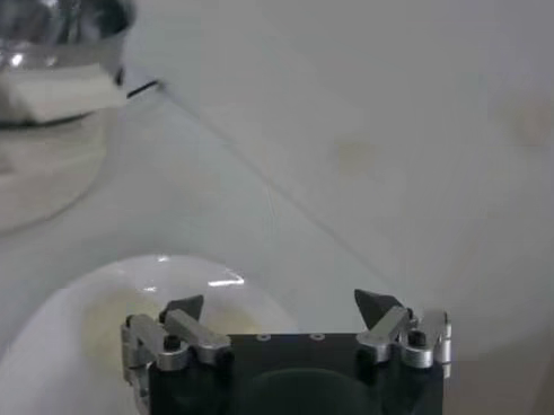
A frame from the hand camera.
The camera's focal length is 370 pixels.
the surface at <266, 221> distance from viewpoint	60cm.
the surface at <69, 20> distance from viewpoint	40cm.
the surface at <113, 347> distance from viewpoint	35cm.
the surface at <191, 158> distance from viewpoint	62cm.
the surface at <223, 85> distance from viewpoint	63cm.
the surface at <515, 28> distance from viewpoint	43cm.
